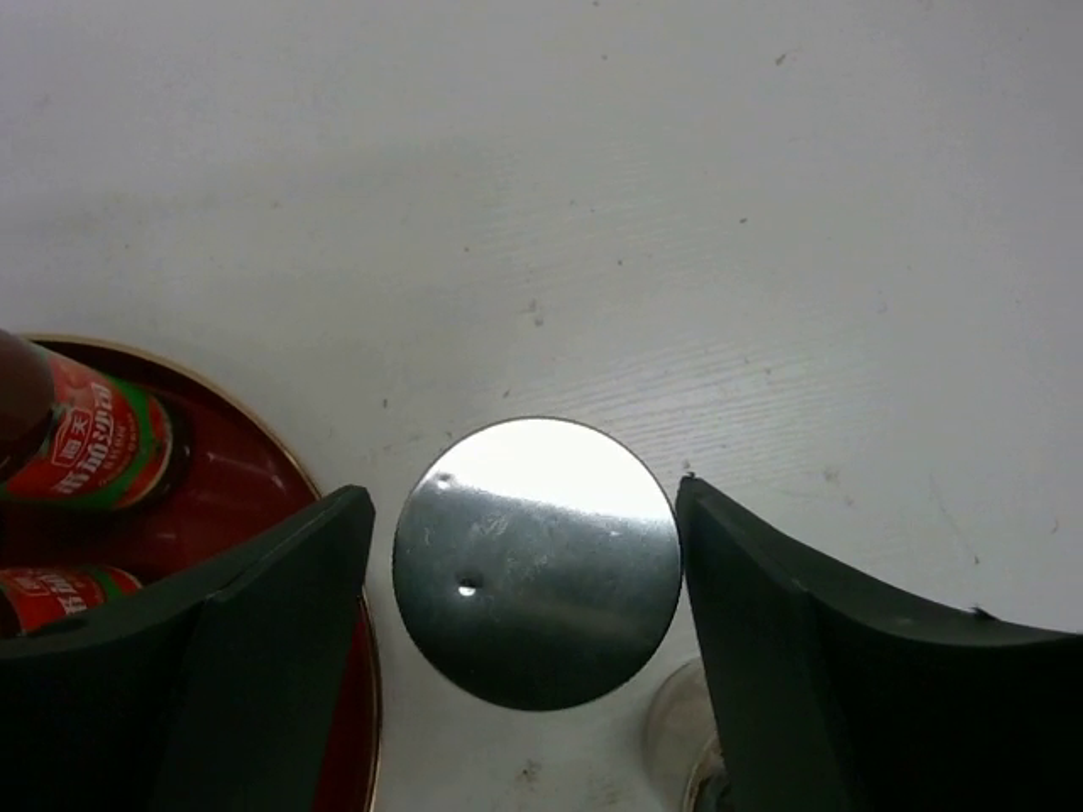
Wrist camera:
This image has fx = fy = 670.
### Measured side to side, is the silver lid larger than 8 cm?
No.

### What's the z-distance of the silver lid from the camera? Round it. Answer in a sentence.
The picture puts the silver lid at a depth of 13 cm.

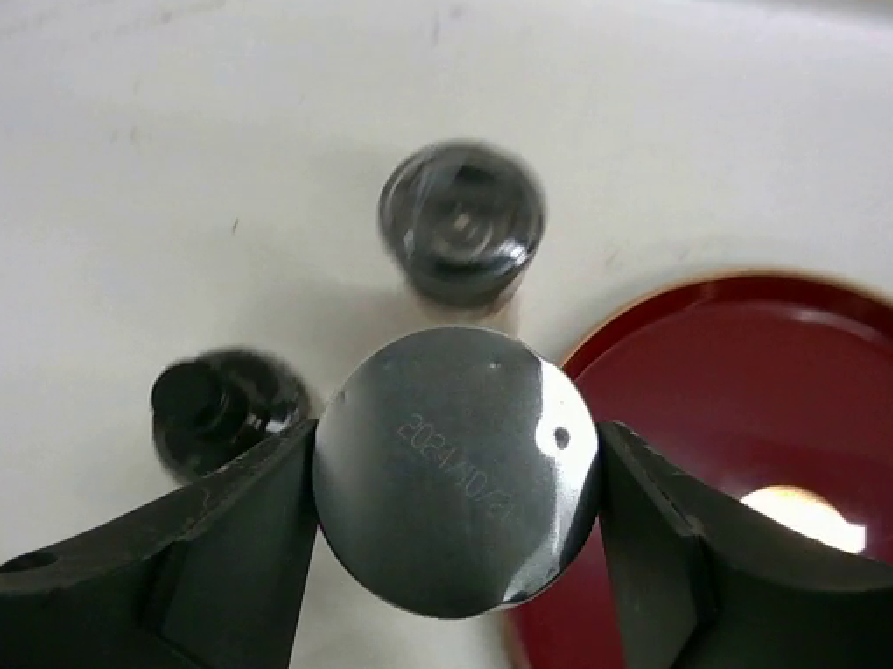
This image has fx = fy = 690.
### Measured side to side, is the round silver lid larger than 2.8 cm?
Yes.

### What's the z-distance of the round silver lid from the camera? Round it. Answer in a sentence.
The picture puts the round silver lid at a depth of 13 cm.

